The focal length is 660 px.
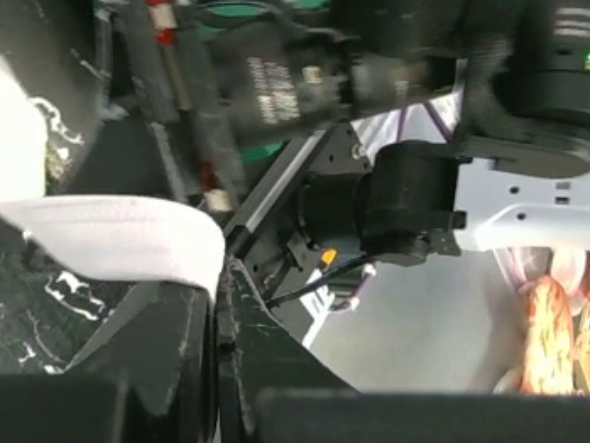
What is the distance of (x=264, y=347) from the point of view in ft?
0.296

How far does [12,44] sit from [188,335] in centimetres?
34.3

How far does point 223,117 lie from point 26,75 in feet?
0.592

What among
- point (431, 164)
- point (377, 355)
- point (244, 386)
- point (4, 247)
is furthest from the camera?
point (377, 355)

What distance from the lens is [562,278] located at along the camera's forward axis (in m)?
0.937

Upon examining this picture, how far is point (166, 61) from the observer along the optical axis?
25.4 centimetres

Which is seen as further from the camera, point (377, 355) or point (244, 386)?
point (377, 355)

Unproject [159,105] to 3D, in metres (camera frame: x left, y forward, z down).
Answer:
(0.050, 0.240, -0.043)

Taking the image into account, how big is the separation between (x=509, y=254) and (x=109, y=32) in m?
0.781

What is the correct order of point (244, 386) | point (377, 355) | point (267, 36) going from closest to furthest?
point (244, 386), point (267, 36), point (377, 355)

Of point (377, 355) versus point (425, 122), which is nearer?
point (377, 355)

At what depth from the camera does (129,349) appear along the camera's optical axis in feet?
0.286

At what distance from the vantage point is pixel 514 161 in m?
0.294

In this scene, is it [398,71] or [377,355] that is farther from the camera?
[377,355]

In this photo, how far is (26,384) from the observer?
3.3cm

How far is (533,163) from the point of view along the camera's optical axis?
29.0cm

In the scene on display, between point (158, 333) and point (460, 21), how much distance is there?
0.204 m

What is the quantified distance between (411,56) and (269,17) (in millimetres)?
63

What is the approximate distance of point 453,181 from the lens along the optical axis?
0.480 meters

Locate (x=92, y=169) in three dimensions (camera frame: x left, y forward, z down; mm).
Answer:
(82, 258, -21)

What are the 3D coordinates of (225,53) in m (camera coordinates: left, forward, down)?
(0.030, 0.276, -0.072)

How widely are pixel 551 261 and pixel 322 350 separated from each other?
472 mm

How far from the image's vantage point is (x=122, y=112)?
24.8 centimetres
